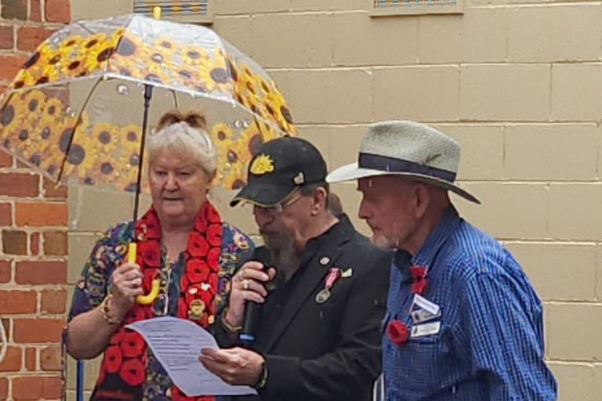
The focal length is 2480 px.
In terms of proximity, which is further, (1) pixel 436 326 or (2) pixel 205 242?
(2) pixel 205 242

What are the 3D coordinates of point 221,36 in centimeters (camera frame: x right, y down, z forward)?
(-37, -76, 1153)

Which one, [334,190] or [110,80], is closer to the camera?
[110,80]

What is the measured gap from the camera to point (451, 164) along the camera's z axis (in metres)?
6.69

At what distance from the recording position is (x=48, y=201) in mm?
10586

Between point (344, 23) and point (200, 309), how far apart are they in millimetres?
3231

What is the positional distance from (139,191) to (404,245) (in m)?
2.29

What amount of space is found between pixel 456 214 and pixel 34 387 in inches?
170

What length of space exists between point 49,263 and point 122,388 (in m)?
2.41

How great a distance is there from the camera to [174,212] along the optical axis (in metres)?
8.44

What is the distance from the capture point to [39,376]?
1066 cm

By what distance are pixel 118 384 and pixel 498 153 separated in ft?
10.0

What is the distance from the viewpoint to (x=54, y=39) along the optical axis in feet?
27.8

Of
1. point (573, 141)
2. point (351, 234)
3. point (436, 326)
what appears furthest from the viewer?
point (573, 141)

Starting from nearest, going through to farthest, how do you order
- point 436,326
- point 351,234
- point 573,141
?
point 436,326
point 351,234
point 573,141

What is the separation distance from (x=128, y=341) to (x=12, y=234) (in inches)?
88.0

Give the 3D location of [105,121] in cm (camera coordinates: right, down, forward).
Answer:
(-72, -29, 918)

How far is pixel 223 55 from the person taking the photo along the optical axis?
8.23 m

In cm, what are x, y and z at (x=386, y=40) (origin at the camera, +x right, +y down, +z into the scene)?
(38, -72, 1115)

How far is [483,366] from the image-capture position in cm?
610

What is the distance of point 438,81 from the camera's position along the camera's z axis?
11.0 m

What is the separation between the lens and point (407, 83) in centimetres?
1110
